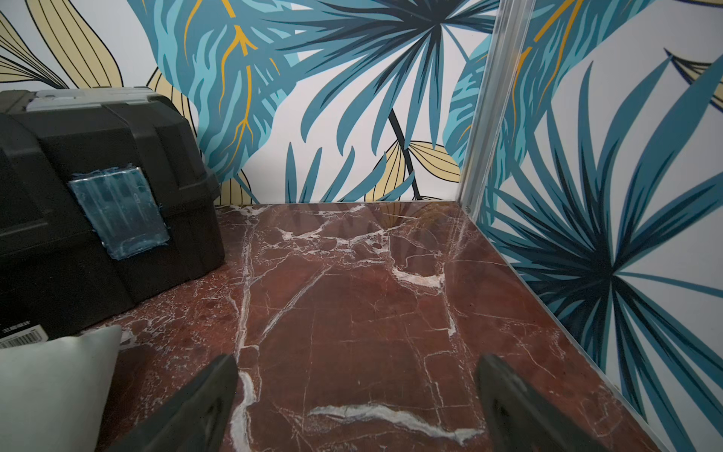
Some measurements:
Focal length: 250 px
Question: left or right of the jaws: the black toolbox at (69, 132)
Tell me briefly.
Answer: For the black toolbox, it's left.

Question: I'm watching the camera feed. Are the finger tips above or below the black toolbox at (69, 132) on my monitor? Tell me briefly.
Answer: The finger tips appear below the black toolbox at (69, 132) in the frame.

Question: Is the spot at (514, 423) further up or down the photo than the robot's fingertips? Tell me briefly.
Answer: The spot at (514, 423) is further down in the photo.

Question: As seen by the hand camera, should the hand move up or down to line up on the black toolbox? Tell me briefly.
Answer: Shift up, then it points at the black toolbox.

